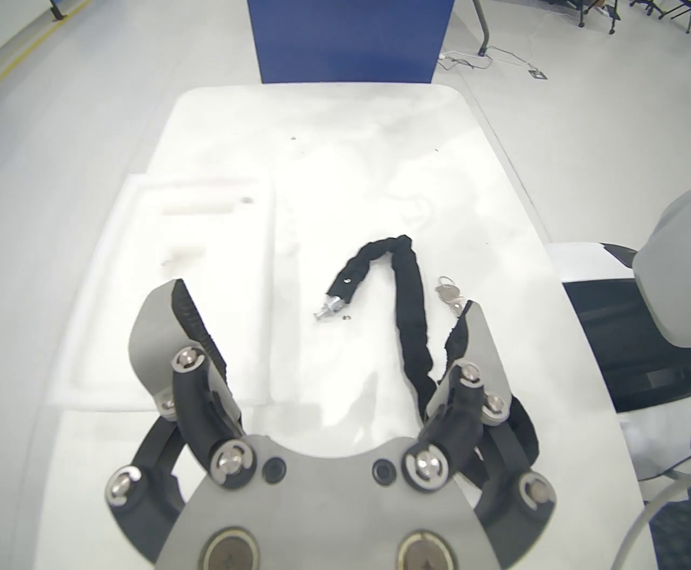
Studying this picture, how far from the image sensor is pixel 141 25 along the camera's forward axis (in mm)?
1943

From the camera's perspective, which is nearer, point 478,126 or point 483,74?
point 478,126

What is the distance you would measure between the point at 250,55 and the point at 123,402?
90.19 inches

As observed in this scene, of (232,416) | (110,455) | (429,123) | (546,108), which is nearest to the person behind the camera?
(232,416)

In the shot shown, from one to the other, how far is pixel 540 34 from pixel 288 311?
3.685 meters

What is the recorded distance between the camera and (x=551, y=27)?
2.279 meters

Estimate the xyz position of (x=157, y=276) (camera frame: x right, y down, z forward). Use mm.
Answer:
(-194, -12, 283)

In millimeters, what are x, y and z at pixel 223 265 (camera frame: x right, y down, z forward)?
(-122, -25, 291)

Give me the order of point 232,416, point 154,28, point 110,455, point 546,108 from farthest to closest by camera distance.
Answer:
point 154,28
point 546,108
point 110,455
point 232,416

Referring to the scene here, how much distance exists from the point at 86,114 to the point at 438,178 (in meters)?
2.122

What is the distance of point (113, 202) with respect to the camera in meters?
1.136

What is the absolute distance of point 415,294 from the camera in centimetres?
29.6

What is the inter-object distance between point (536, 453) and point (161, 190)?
20.72 inches

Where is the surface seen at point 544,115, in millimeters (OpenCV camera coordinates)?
(1399, -1134, 1582)

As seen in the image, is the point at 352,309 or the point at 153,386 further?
the point at 352,309

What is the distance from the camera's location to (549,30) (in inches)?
87.91

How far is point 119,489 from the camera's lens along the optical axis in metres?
0.062

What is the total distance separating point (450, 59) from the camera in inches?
71.21

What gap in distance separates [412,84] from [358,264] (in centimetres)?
48.0

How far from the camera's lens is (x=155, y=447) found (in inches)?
2.96

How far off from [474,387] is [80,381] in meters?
0.323

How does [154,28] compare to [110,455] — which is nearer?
[110,455]

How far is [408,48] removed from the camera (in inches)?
19.95
